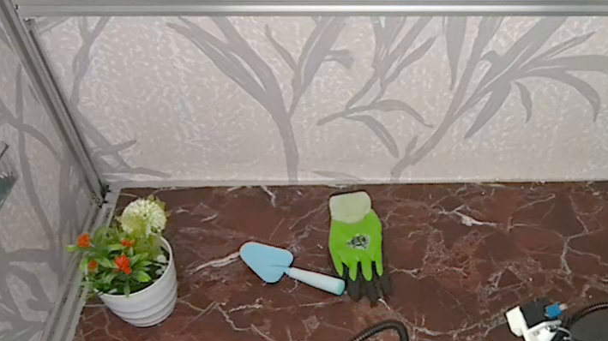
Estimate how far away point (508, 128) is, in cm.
118.3
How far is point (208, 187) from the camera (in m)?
1.237
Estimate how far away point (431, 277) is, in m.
1.094
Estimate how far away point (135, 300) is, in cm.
94.8
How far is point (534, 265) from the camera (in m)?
1.114
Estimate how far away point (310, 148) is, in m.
1.209
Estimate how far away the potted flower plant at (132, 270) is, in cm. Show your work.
Edges: (90, 290), (174, 249)
Physical size ≈ 13.9 cm
Size in the image = sqrt((174 - 90)^2 + (290 - 249)^2) = 93 px
Focal length ≈ 630 px
Depth = focal length * physical size / size in the image = 630 * 13.9 / 93 = 94.2 cm
